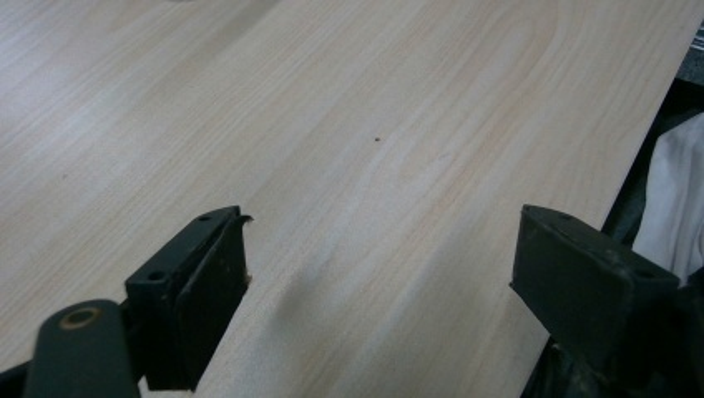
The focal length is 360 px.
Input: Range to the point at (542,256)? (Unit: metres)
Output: 0.082m
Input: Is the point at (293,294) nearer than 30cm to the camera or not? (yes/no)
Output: Yes
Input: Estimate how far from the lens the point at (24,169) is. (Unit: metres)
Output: 0.156m
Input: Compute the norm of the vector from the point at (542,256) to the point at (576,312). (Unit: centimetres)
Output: 1.4cm
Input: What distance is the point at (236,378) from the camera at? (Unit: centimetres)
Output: 11.1cm
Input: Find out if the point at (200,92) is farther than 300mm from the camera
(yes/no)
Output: No
